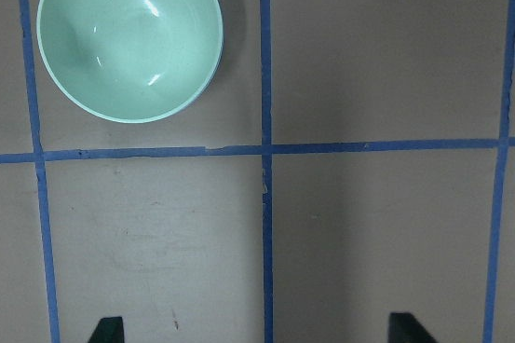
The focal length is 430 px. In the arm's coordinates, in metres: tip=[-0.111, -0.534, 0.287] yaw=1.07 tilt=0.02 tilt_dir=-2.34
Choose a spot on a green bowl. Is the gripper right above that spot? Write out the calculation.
Green bowl: at (130, 23)
Going straight down, the gripper lands at: (240, 193)
Gap right in the image ≈ -0.105 m
Gap up in the image ≈ 0.173 m
Image right, in the arm's axes = (cos(yaw), sin(yaw)) = (cos(1.07), sin(1.07)) = (0.480, 0.877)
Image up, in the arm's axes = (-sin(yaw), cos(yaw)) = (-0.877, 0.480)
Move = gap right · image right + gap up · image up = -0.105 · (0.480, 0.877) + 0.173 · (-0.877, 0.480) = (-0.202, -0.009) m
New position = tip + move = (-0.111, -0.534) + (-0.202, -0.009) = (-0.313, -0.543) m
Distance to move = √((-0.202)² + (-0.009)²) = 0.202 m
Lined up (within 0.02 m)? 0.202 ≥ 0.02, so no
